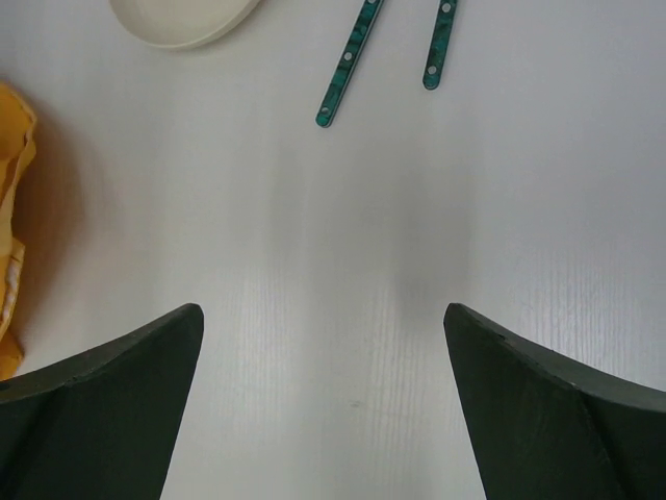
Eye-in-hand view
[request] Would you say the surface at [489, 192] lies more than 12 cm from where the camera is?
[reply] Yep.
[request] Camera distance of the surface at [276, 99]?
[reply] About 34.8 cm.
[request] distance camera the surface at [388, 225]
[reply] About 31.1 cm.
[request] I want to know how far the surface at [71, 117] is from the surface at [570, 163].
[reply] About 47.6 cm.
